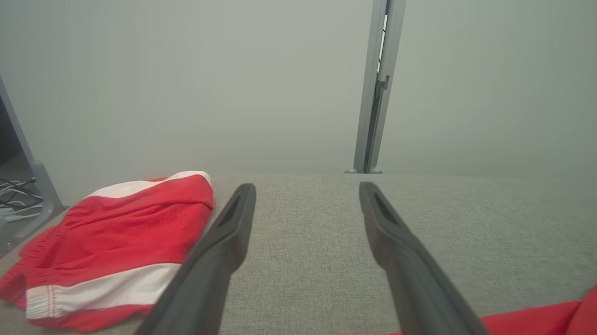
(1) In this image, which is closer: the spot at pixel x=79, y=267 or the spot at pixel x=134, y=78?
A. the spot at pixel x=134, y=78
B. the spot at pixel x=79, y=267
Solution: B.
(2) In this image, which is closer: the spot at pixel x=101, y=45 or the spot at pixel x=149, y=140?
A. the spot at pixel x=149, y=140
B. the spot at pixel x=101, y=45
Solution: B.
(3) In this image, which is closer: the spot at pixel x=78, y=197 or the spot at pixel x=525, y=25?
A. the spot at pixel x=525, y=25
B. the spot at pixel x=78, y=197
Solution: A.
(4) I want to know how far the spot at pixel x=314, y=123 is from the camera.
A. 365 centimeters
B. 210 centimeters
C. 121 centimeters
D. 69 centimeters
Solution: D.
